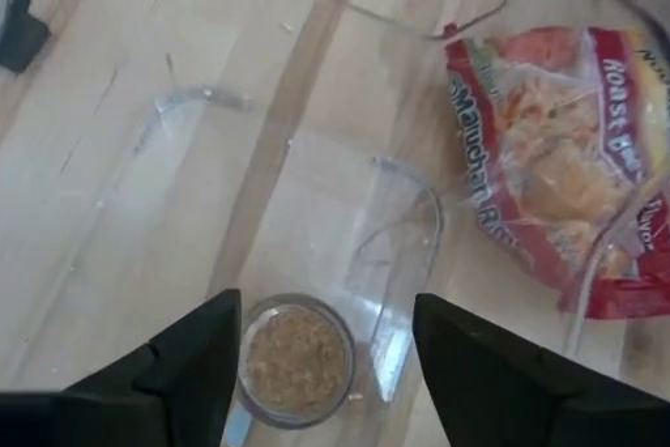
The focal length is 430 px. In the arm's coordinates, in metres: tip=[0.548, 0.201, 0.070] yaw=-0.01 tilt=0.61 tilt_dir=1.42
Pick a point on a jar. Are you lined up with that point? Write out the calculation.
Jar: at (294, 360)
Where the gripper would land if lowered straight down: (297, 323)
Offset right in the image ≈ -0.002 m
Offset up in the image ≈ -0.015 m
Image right, in the arm's axes = (cos(yaw), sin(yaw)) = (cos(-0.01), sin(-0.01)) = (1.000, -0.010)
Image up, in the arm's axes = (-sin(yaw), cos(yaw)) = (0.010, 1.000)
Move = offset right × image right + offset up × image up = -0.002 × (1.000, -0.010) + (-0.015) × (0.010, 1.000) = (-0.002, -0.015) m
Goal = tip + move = (0.548, 0.201) + (-0.002, -0.015) = (0.546, 0.186) m
Length of the move = √((-0.002)² + (-0.015)²) = 0.015 m
Lined up (within 0.02 m)? 0.015 < 0.02, so yes
